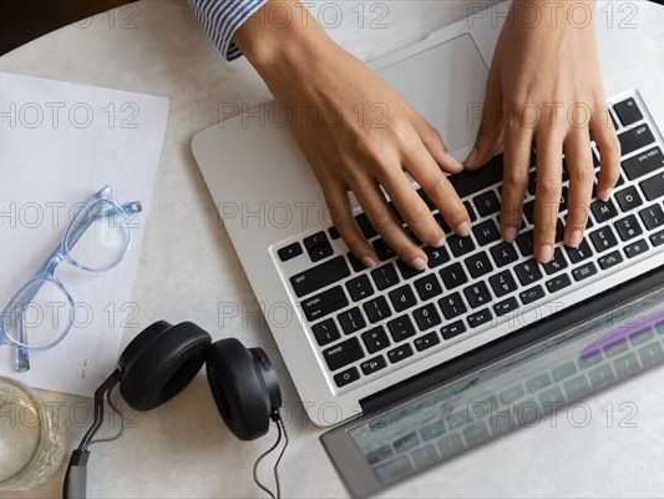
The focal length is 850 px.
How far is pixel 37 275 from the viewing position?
765 millimetres

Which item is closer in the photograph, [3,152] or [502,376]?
[502,376]

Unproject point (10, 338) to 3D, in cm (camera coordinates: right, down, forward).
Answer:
(-29, 8, 76)

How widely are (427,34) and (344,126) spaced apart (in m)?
0.12

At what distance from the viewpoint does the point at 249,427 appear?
2.28 feet

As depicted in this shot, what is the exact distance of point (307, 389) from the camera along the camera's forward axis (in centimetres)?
73

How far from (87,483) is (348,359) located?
257mm

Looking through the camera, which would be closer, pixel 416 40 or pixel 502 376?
pixel 502 376

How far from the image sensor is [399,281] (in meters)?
0.73

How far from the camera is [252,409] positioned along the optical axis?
68 cm

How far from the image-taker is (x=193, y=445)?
76 cm

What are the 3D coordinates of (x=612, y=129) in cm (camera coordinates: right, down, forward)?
(25, -11, 74)

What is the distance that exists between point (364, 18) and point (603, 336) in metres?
0.37

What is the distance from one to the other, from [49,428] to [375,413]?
28 cm

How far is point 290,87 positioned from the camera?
2.55 ft

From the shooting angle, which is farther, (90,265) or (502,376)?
(90,265)

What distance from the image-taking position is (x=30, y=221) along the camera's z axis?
782 mm

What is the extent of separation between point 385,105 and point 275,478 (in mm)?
342

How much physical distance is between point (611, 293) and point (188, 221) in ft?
1.26

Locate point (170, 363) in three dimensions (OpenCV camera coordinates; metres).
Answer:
(-0.13, 0.09, 0.69)

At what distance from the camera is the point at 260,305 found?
75cm
